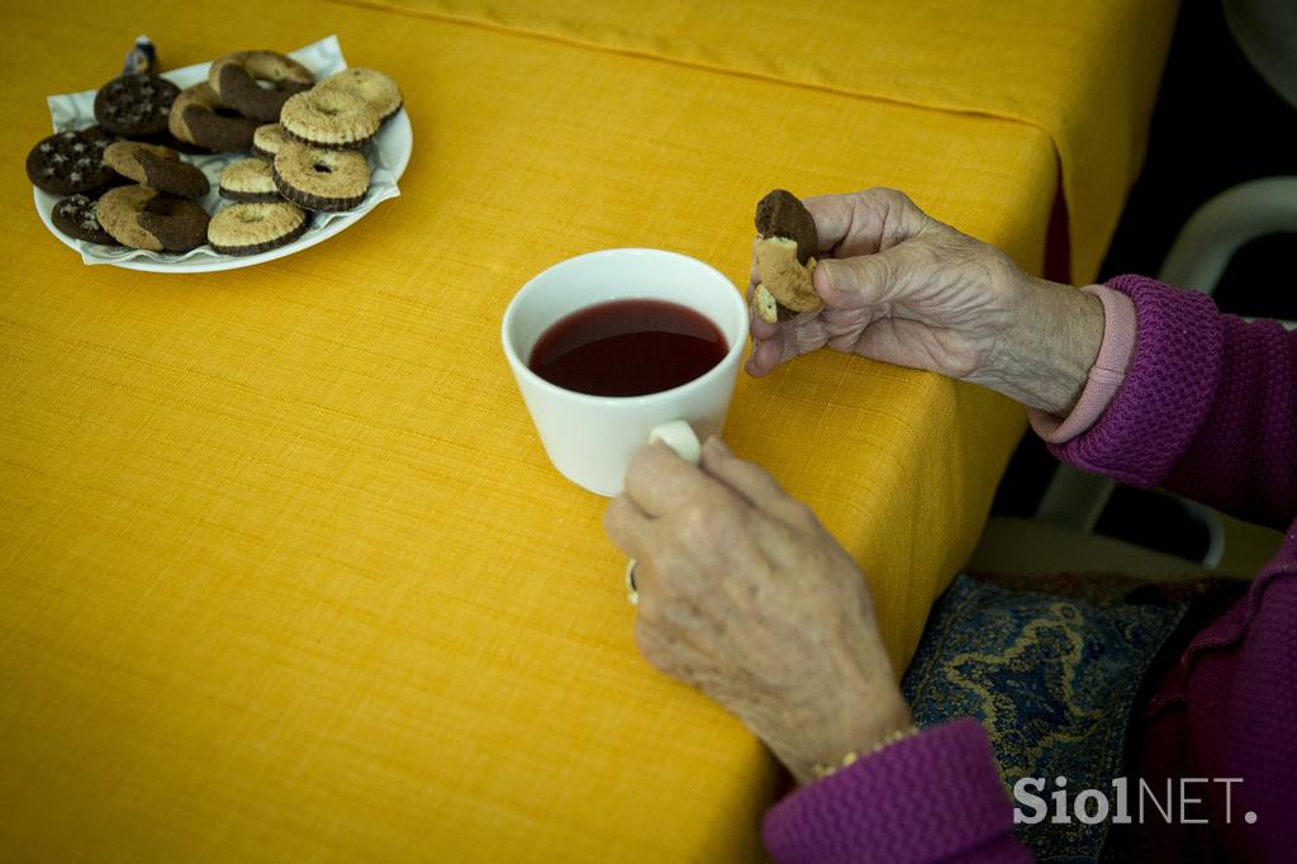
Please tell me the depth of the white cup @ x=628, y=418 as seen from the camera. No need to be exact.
53 cm
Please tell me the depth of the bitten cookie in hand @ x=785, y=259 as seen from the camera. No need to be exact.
56 cm
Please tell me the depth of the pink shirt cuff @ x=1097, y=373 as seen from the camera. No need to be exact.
65 cm
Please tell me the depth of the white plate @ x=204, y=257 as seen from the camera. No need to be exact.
65 cm
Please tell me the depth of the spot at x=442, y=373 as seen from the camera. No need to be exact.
63 cm
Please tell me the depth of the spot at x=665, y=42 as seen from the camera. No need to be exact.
77 cm
